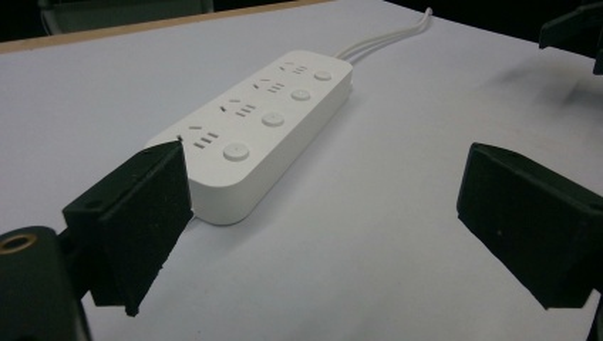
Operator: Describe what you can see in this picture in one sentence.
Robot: A white power strip with four sets of sockets and four round buttons lies on a pale tabletop, with dark gripper fingers on either side of the view.
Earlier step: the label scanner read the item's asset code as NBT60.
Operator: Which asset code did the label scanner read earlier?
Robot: NBT60
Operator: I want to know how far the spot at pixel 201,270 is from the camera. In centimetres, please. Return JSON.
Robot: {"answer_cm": 15.8}
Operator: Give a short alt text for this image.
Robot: White power strip on a table
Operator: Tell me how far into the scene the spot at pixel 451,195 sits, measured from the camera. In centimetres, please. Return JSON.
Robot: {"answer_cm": 21.5}
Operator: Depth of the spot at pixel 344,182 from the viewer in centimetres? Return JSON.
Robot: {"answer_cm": 21.7}
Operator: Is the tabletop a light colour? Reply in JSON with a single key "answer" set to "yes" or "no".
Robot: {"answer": "yes"}
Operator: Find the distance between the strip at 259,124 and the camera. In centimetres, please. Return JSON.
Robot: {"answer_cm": 20.7}
